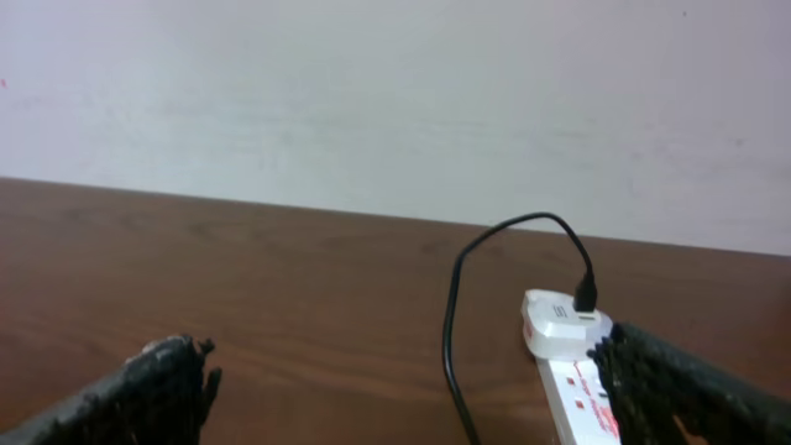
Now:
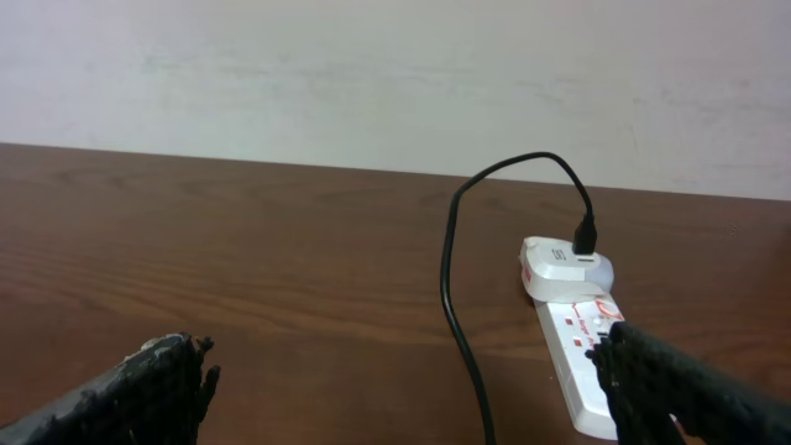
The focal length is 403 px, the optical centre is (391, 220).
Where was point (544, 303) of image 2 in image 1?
[545, 360]
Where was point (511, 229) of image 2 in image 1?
[513, 279]
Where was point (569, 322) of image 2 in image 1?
[570, 381]
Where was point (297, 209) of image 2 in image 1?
[302, 254]
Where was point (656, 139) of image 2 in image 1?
[655, 192]
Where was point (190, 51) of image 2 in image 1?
[207, 99]
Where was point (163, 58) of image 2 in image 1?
[180, 105]
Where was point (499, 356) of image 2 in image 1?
[501, 415]
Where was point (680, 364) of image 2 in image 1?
on the gripper
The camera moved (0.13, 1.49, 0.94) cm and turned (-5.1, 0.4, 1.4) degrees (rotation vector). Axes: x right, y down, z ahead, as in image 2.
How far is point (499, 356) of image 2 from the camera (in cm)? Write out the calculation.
Same point in image 1: (501, 415)
Lens distortion: small
Corrected for the turn = (501, 415) rotated by (5.1, -0.4, -1.4) degrees = (498, 370)
Parallax in y = 370 - 356 = 14 px
Pixels from centre = 370 - 220 = 150 px
Depth = (focal length × move down - pixels from centre × move ahead) / parallax = (403 × 1.49 - 150 × 0.94) / 14 = (600.47 - 141) / 14 = 459.47 / 14 = 32.8 cm
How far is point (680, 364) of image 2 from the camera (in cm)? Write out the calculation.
Same point in image 1: it moves with the camera, so can't triangulate
Estimated depth ≈ 6.9 cm
